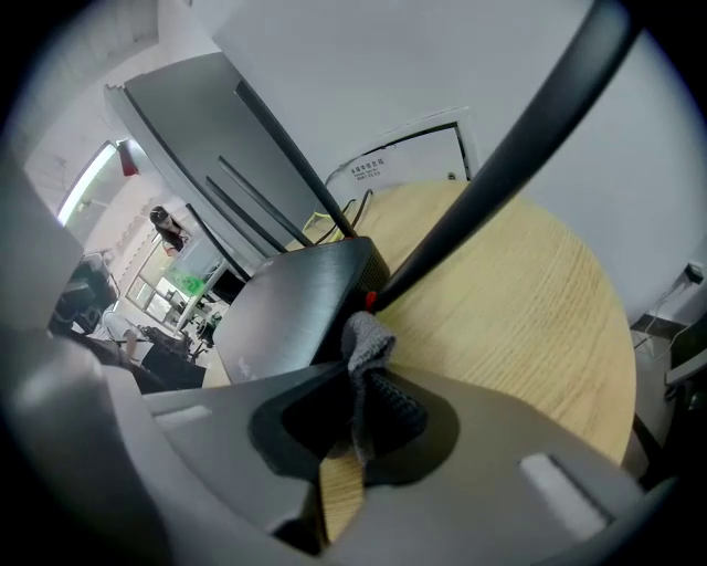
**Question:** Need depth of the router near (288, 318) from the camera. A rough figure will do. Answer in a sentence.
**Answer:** The depth is 13 cm.

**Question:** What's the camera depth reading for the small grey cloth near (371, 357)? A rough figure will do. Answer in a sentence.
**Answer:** That's 9 cm.

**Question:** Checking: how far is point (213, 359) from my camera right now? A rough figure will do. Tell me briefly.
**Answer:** Roughly 26 cm from the viewpoint.

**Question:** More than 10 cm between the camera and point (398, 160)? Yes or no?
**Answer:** Yes.

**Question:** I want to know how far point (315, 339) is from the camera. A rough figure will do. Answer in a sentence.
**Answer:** It's about 10 cm away.

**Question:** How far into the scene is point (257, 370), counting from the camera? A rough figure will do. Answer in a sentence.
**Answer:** I'd say 11 cm.

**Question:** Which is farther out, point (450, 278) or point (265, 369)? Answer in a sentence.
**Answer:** Point (450, 278) sits farther back.

